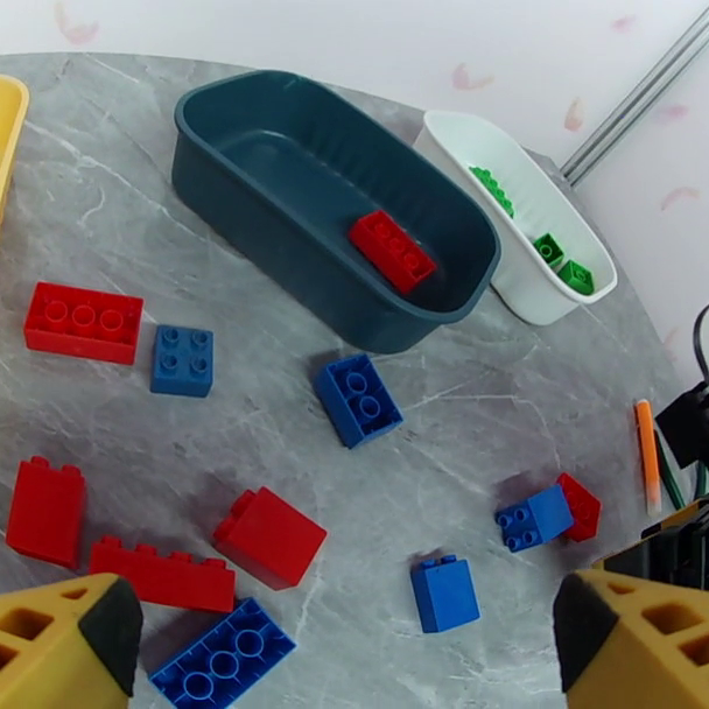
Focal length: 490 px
Query: Tell me the along-axis distance from the gripper's tips to the chunky red block seen at (x=70, y=321). [centimetres] No need to be exact.
Result: 16
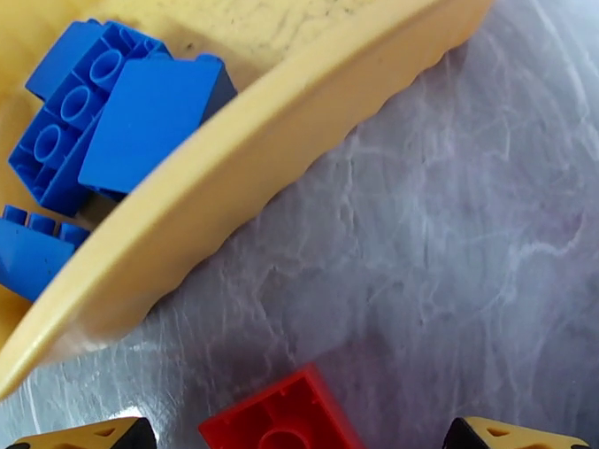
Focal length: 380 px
Query: Tell me the along-axis distance from the gripper's tips to the blue brick seen at (x=20, y=256). [centimetres] No need to be exact.
Result: 2
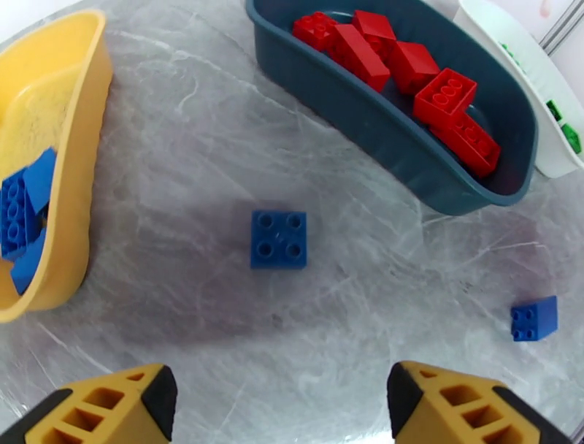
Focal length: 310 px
Query: Tell me the along-axis distance from the gripper's tips to the small blue studded plastic brick seen at (x=278, y=231). [centimetres] No need to be exact.
Result: 10
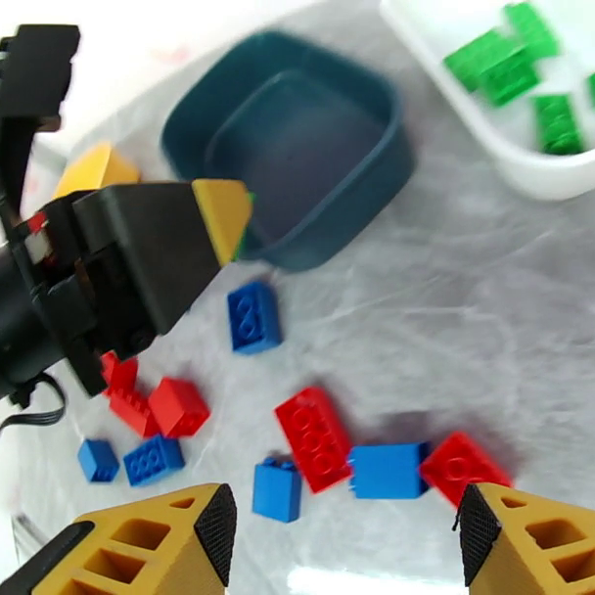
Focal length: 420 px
Query: Tell me the along-axis distance from the gripper's tips to the red lego seen at (x=309, y=422). [centimetres] No need to be exact.
Result: 13
